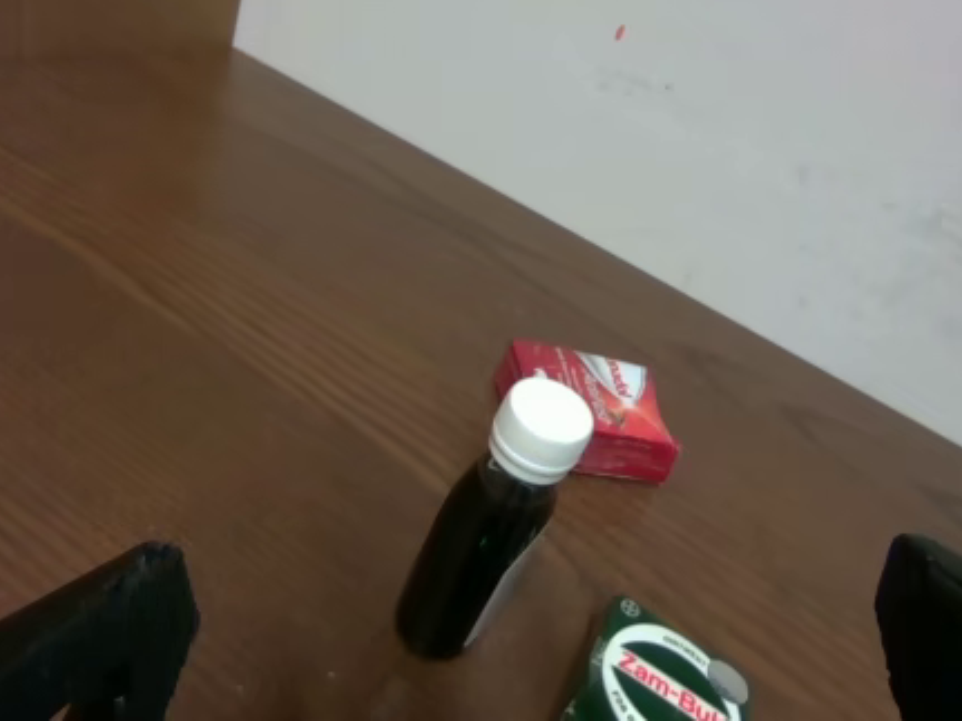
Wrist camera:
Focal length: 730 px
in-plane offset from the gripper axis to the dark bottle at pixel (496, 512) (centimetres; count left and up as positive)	(0.6, -8.3)
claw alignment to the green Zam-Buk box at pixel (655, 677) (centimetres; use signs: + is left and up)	(-5.0, -16.1)
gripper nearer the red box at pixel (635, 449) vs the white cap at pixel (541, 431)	white cap
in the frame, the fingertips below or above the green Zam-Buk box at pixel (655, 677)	above
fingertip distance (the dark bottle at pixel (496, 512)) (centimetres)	13.7
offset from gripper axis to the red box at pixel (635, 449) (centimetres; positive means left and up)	(-6.0, -15.3)
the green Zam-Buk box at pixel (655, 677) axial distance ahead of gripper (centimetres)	10.9
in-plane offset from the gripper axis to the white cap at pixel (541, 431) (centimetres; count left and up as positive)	(-0.7, -5.4)
